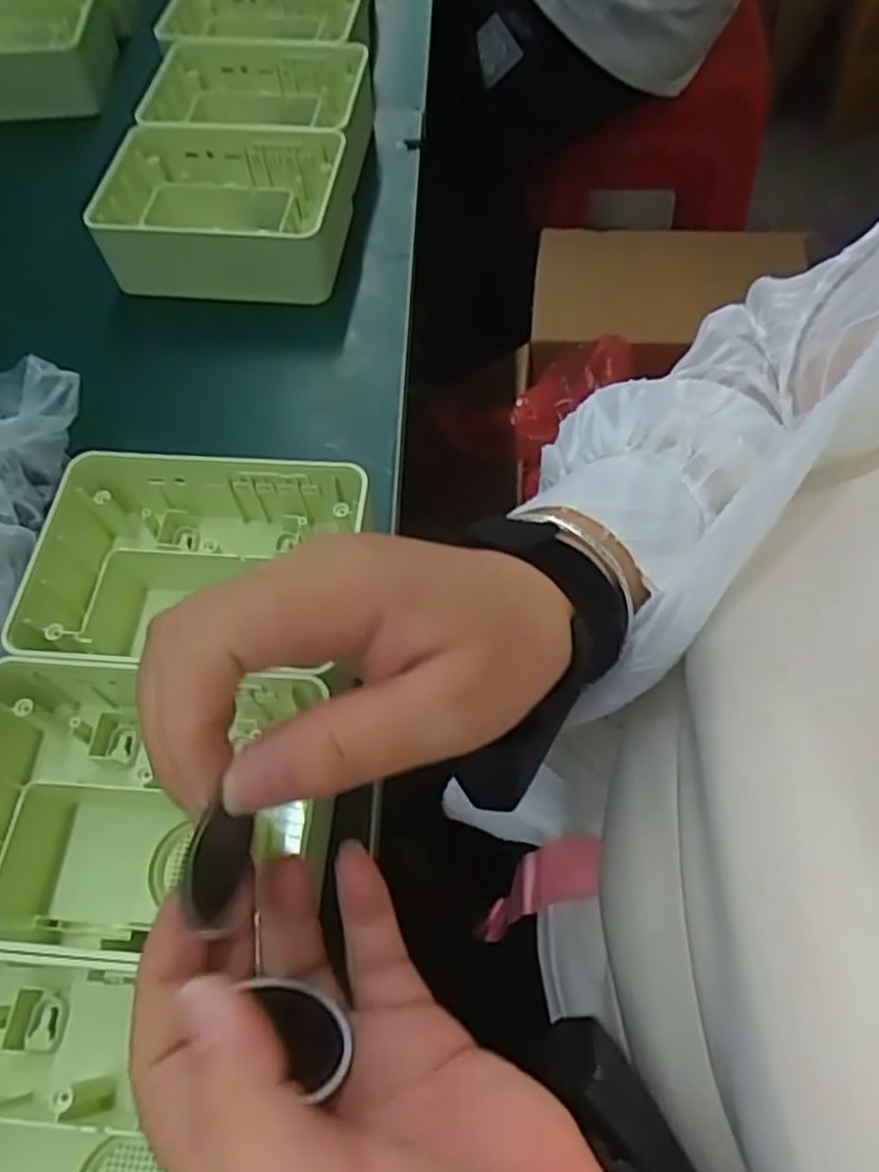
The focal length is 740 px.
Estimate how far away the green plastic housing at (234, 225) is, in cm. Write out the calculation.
Edges: (85, 210), (352, 218)
Physical size ≈ 16.8 cm
Size in the image = √((352 − 85)² + (218 − 210)²) = 267 px
Depth = focal length × physical size / size in the image = 740 × 16.8 / 267 = 46.6 cm
